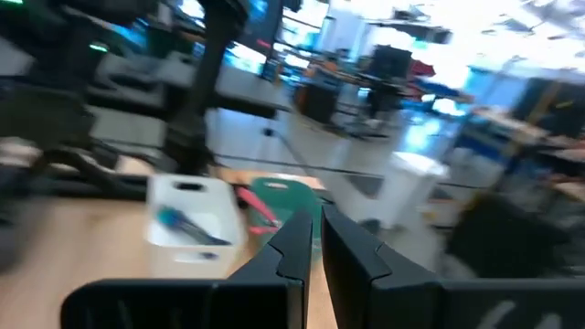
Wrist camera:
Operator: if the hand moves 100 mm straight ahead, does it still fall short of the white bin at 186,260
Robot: Yep
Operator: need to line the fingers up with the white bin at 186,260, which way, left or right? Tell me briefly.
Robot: Left, no doubt.
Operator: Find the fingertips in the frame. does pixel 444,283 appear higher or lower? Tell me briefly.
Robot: Pixel 444,283 is lower in the frame.
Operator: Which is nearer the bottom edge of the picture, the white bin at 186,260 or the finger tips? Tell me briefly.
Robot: The white bin at 186,260 is closer to the bottom edge than the finger tips.
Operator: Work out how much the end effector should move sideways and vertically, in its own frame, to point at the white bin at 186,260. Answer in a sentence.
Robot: You'd move 156 mm to the left and 211 mm down.
